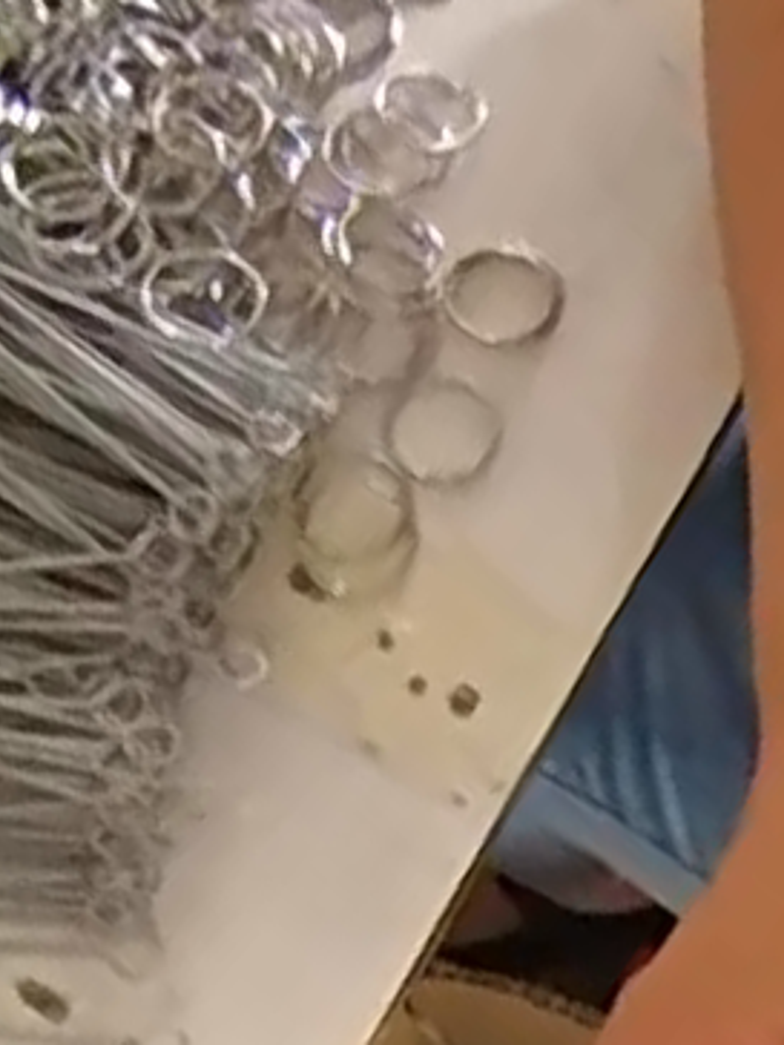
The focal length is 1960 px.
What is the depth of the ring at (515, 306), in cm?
42.7
